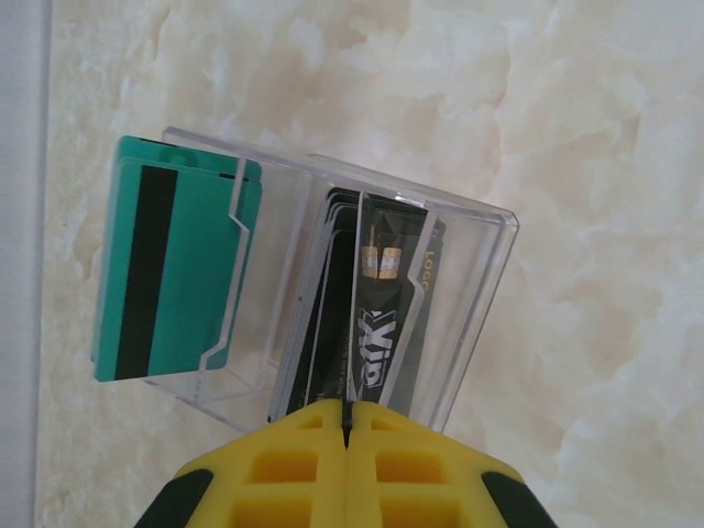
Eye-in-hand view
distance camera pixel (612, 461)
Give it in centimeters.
15.0 centimeters
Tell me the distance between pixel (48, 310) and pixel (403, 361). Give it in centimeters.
30.4 centimeters
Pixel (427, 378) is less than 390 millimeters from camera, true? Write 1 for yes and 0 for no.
1
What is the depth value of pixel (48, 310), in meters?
0.336 meters
